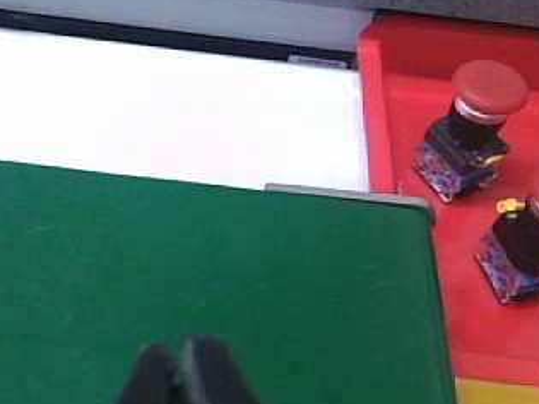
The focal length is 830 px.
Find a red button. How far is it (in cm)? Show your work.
Location: (491, 89)
Opposite edges: (456, 88), (527, 88)
Size in pixels = 527 − 456 = 71 px
Physical size ≈ 3.6 cm
Distance from the camera = focal length × physical size ÷ size in pixels = 830 × 3.6 ÷ 71 = 42.1 cm
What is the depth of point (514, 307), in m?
0.43
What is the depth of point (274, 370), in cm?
32.8
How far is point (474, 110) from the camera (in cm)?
43.0
